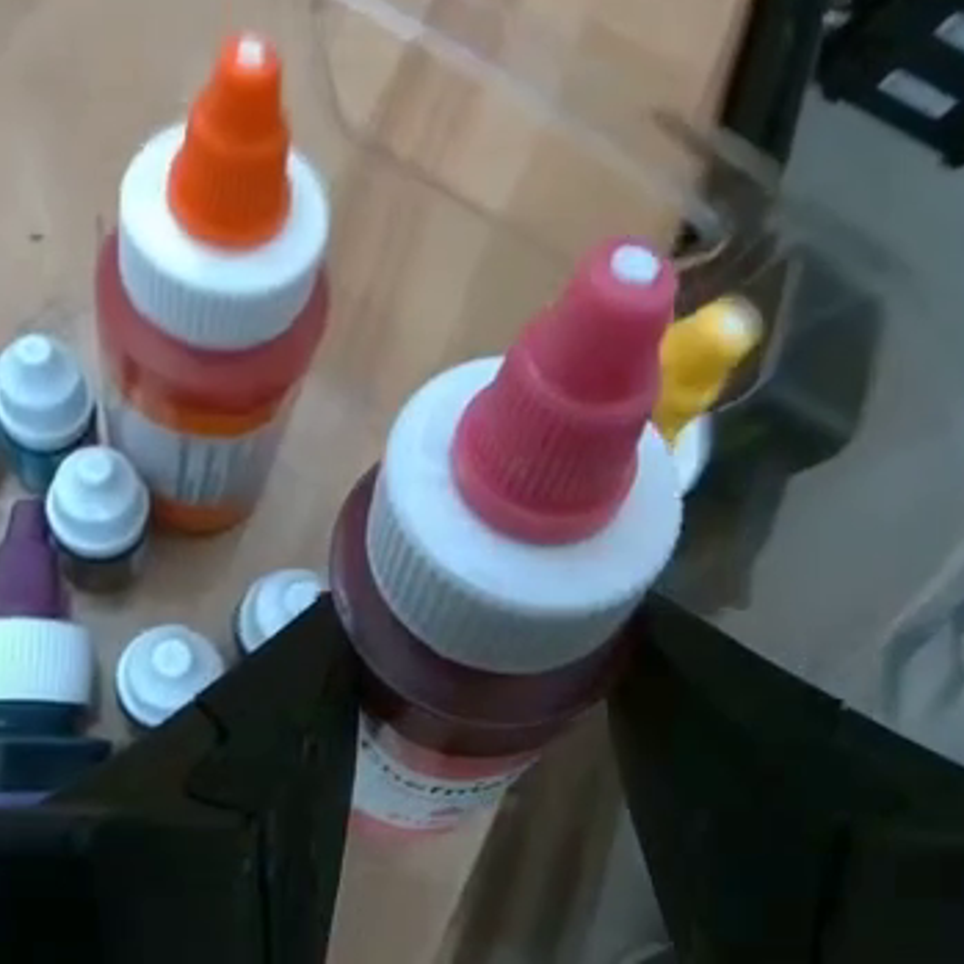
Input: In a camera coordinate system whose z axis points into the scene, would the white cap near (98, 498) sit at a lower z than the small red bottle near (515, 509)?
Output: No.
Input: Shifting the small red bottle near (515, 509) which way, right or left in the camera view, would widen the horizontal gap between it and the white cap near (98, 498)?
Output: Right.
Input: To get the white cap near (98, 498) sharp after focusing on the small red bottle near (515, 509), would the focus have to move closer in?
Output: No.
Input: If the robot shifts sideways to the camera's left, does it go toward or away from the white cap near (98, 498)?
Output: Toward.
